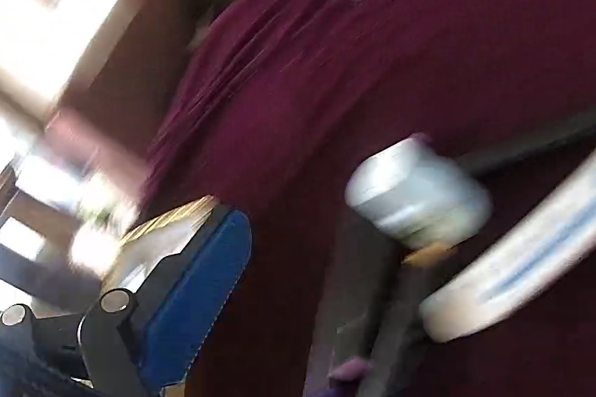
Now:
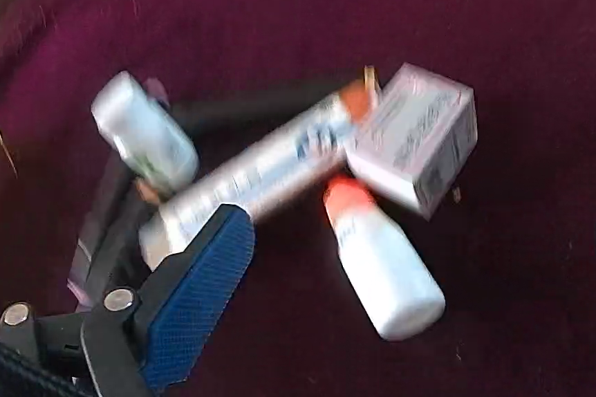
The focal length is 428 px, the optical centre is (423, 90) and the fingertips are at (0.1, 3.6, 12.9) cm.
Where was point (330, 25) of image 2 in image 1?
[570, 42]
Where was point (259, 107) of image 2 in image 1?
[543, 144]
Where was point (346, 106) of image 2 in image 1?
out of view
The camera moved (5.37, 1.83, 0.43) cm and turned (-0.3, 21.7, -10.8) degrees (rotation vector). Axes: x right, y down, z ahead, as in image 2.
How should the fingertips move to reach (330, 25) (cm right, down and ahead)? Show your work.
Match in image 1: (570, 42)
Lens distortion: too large to triangulate
Depth by eye ~ 26.2 cm
Right of the camera ~ -5.9 cm
Down from the camera ~ -4.1 cm
Offset = (right, down, depth) - fingertips = (-5.9, -4.1, 26.2) - (0.1, 3.6, 12.9) = (-6.0, -7.7, 13.3) cm
Between the fingers? no
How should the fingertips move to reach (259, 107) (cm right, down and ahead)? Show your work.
Match in image 1: (543, 144)
Lens distortion: too large to triangulate
Depth by eye ~ 21.4 cm
Right of the camera ~ -8.6 cm
Down from the camera ~ 0.9 cm
Offset = (right, down, depth) - fingertips = (-8.6, 0.9, 21.4) - (0.1, 3.6, 12.9) = (-8.7, -2.7, 8.5) cm
Between the fingers? no
